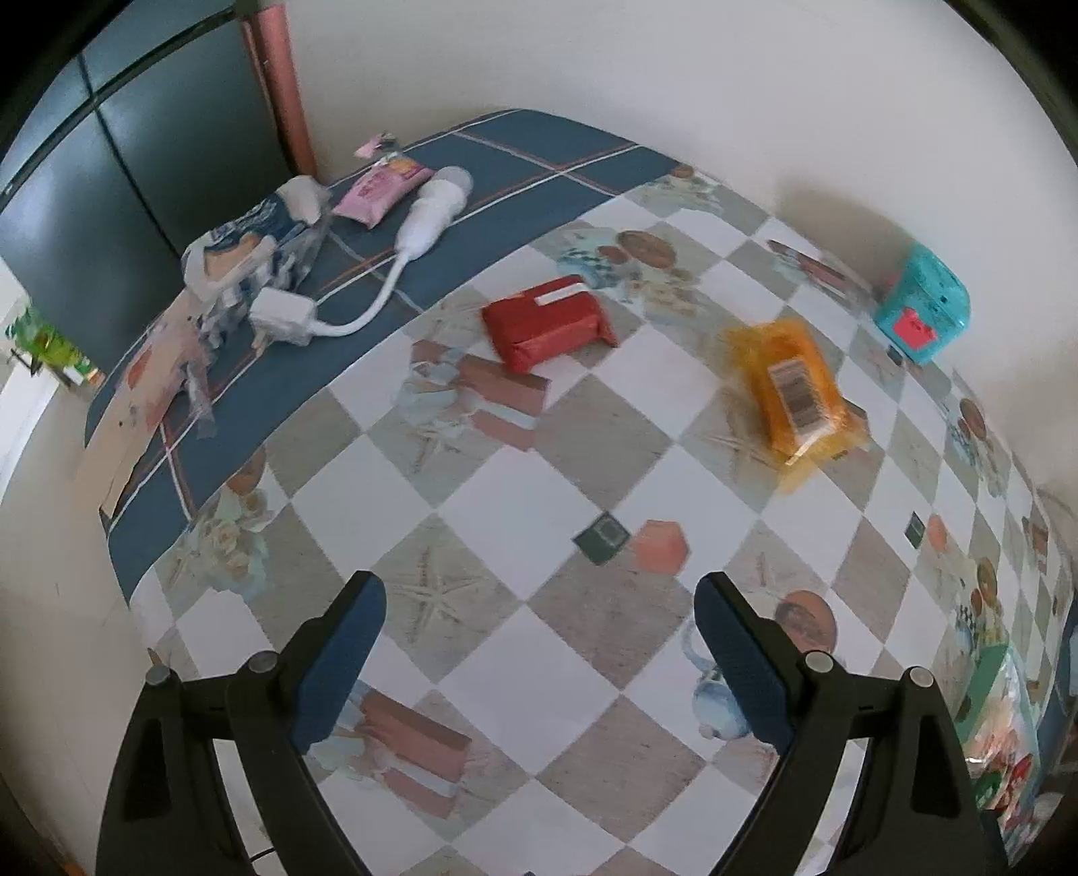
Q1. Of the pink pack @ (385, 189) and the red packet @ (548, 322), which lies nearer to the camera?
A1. red packet

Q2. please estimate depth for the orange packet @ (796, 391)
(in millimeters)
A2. 198

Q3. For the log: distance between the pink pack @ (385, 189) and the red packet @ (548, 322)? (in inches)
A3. 9.0

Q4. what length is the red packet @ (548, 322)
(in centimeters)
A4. 7.0

